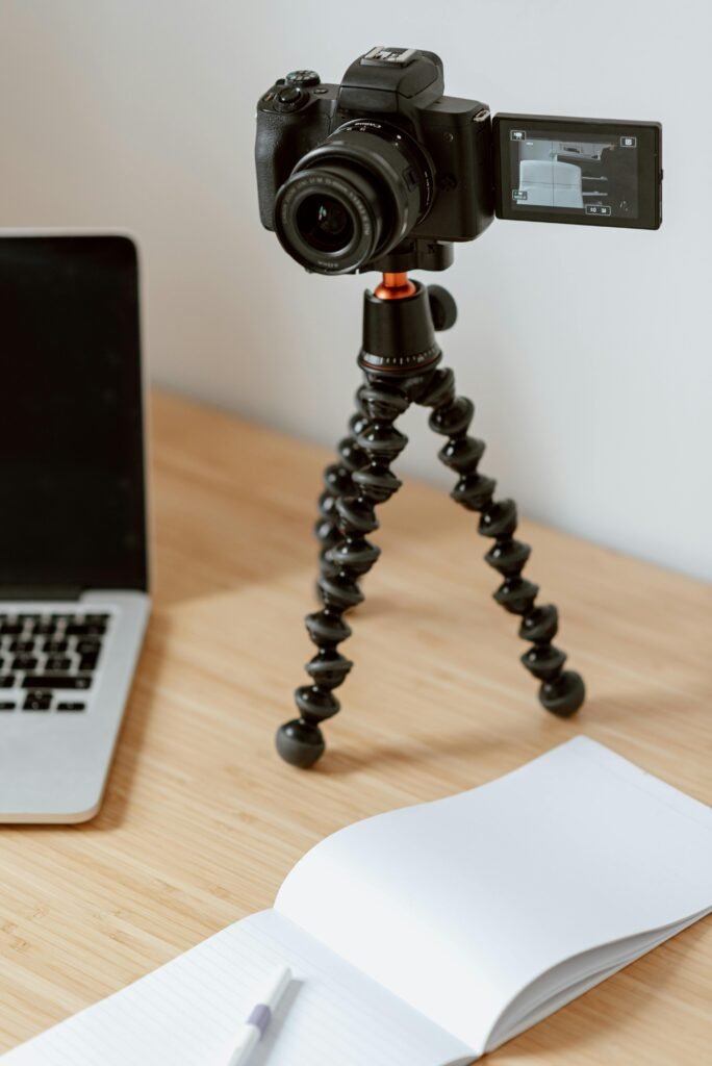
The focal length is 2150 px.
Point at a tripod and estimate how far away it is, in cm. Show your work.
Location: (374, 482)
Edges: (310, 763), (404, 273)
Span in the image = √((404 - 310)² + (763 - 273)²) = 499 px
True span ≈ 24.5 cm
Depth = focal length · true span / span in the image = 2150 · 24.5 / 499 = 105.6 cm
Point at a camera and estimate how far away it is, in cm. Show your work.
Location: (431, 166)
Edges: (258, 162), (661, 172)
Span in the image = √((661 - 258)² + (172 - 162)²) = 403 px
True span ≈ 18.2 cm
Depth = focal length · true span / span in the image = 2150 · 18.2 / 403 = 97.1 cm
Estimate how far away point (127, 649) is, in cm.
115.0
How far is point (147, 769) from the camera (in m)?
1.072
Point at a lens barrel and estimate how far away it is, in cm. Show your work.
Location: (353, 197)
Edges: (289, 254), (415, 143)
Span in the image = √((415 - 289)² + (254 - 143)²) = 168 px
True span ≈ 7.5 cm
Depth = focal length · true span / span in the image = 2150 · 7.5 / 168 = 96.0 cm
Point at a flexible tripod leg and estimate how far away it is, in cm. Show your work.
Location: (347, 570)
Edges: (299, 765), (391, 385)
Span in the image = √((391 - 299)² + (765 - 385)²) = 391 px
True span ≈ 19.2 cm
Depth = focal length · true span / span in the image = 2150 · 19.2 / 391 = 105.6 cm
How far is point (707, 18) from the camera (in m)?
1.075
